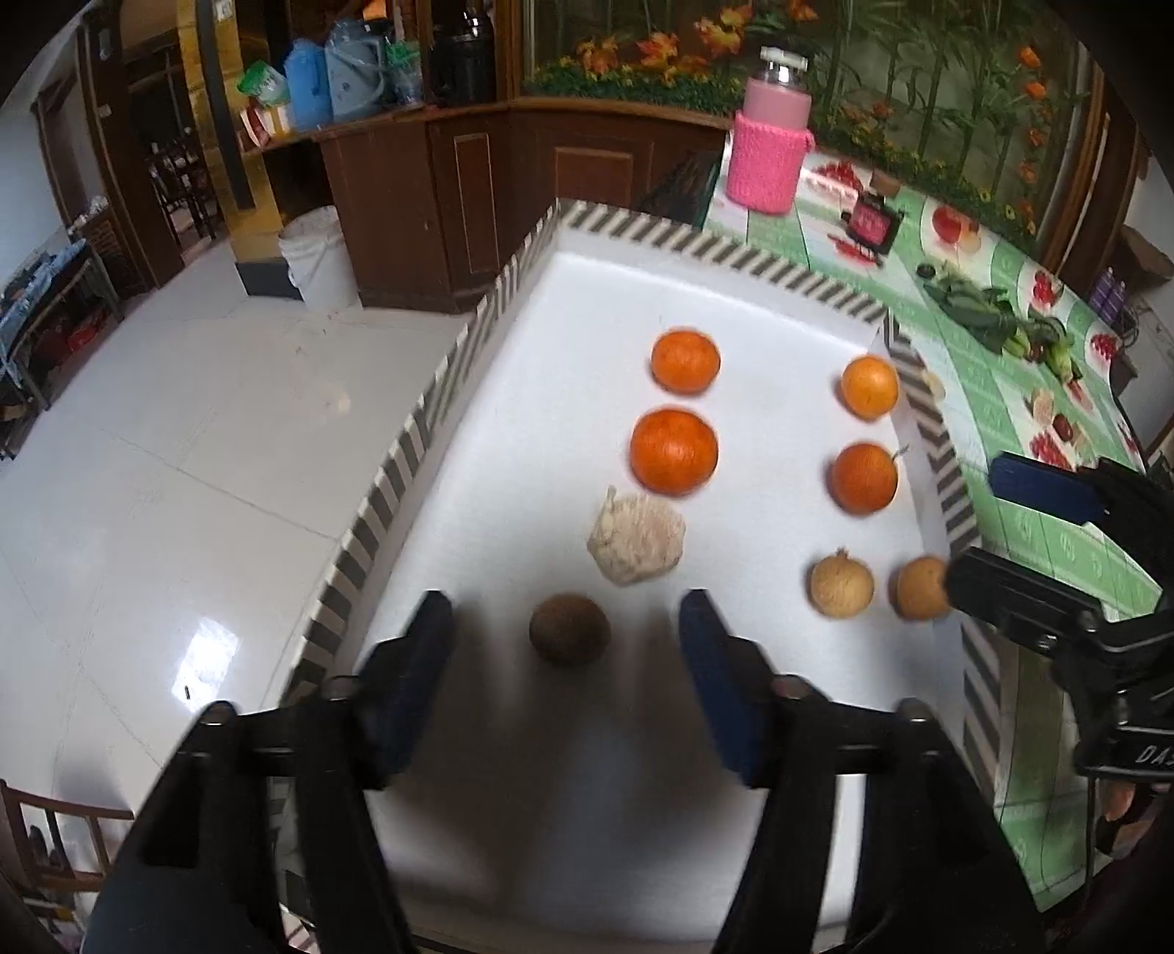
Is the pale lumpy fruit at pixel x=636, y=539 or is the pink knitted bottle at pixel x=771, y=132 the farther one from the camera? The pink knitted bottle.
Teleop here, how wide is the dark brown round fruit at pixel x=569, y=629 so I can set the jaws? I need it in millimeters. Just about 24 mm.
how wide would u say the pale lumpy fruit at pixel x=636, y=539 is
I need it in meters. Probably around 0.030 m.
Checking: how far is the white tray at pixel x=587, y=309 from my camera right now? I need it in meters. 0.226 m.
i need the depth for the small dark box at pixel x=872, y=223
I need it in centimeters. I'd say 33.9 cm.
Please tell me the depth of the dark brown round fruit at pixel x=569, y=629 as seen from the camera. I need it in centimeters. Close to 12.0 cm.
